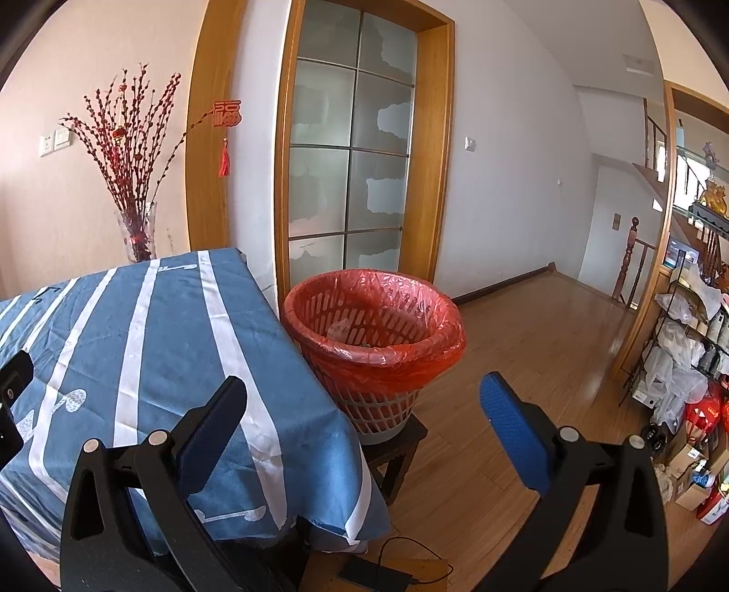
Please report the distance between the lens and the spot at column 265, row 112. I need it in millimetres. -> 887 mm, roughly.
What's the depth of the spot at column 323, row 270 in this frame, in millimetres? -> The spot at column 323, row 270 sits about 1705 mm away.
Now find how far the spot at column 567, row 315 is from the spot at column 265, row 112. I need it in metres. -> I'd say 2.806 m.
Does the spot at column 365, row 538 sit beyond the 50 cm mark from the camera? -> no
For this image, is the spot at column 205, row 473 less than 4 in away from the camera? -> yes
